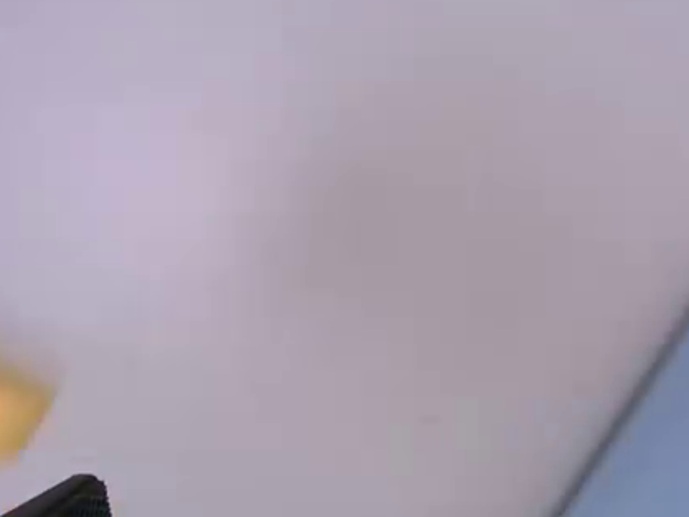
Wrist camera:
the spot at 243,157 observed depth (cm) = 29.2
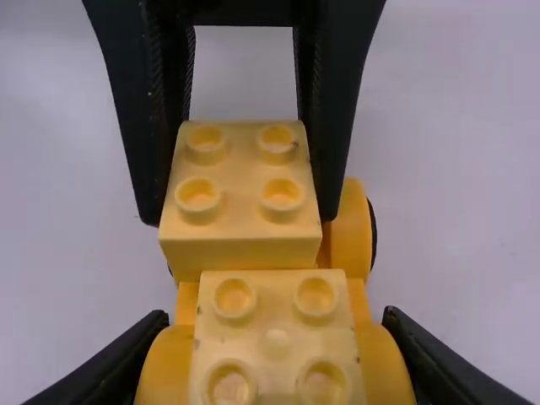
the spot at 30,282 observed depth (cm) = 11.3
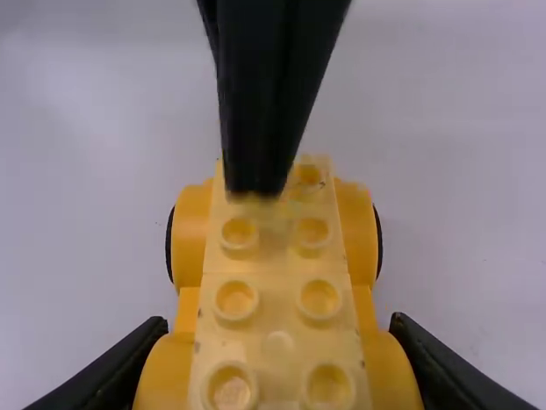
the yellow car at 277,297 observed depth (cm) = 7.0
